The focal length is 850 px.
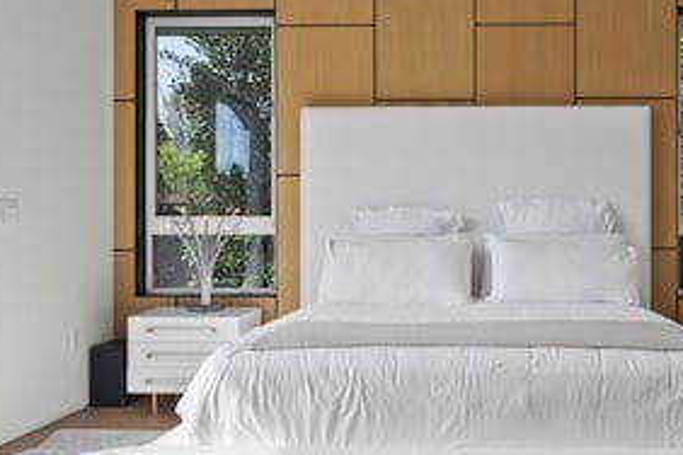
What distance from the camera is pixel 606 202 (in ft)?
14.1

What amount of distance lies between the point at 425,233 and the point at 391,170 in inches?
16.4

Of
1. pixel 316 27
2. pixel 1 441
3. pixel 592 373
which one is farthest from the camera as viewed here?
pixel 316 27

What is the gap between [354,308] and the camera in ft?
11.8

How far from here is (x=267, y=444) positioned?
8.29ft

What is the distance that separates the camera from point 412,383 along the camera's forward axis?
8.10 ft

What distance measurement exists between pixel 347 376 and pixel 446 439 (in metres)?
0.34

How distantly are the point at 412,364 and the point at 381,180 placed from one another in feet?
7.00

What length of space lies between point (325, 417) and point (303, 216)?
2.22 m

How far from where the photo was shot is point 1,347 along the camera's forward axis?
3.88m

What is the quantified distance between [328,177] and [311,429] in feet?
7.35

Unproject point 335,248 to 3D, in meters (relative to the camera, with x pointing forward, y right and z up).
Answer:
(4.12, -0.02, -0.10)

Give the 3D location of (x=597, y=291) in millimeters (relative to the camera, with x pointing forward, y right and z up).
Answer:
(3774, 1180, -297)

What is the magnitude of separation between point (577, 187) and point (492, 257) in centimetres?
65

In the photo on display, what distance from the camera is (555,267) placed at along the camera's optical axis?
3848 millimetres

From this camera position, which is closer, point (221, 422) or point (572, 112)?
point (221, 422)

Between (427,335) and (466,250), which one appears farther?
(466,250)

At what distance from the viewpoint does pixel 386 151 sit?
4516 millimetres

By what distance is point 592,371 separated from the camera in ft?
7.82

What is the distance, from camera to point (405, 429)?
8.09ft

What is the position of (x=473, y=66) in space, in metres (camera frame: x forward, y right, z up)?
(4.54, 0.72, 0.87)

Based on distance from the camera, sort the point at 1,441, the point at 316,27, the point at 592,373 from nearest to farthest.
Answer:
the point at 592,373 → the point at 1,441 → the point at 316,27

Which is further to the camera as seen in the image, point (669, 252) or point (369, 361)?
point (669, 252)
